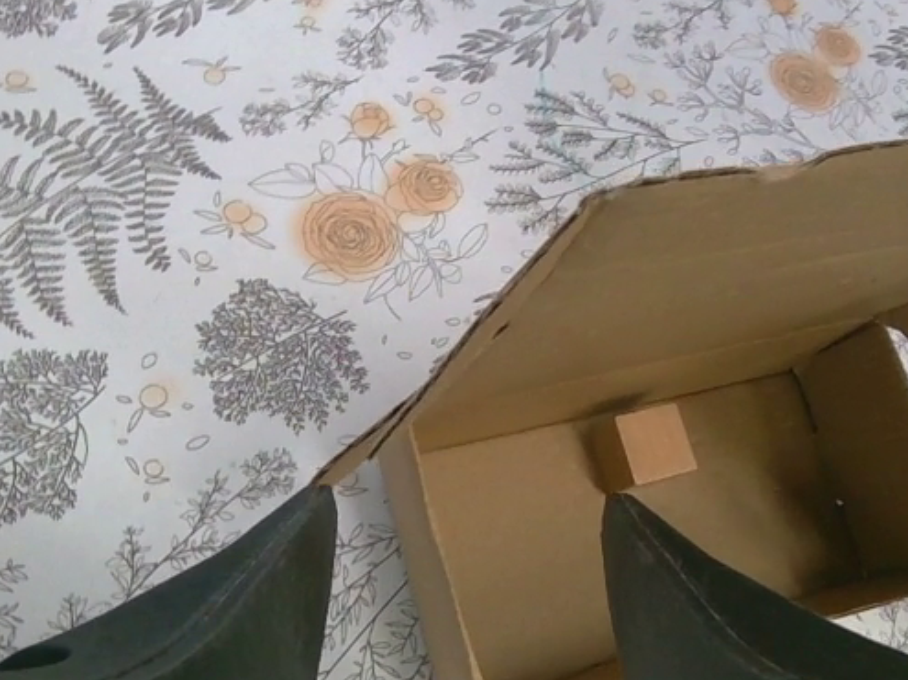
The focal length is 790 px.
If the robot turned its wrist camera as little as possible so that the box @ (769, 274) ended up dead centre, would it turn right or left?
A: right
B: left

A: right

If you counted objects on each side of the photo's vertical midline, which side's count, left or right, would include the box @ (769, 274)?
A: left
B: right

B: right

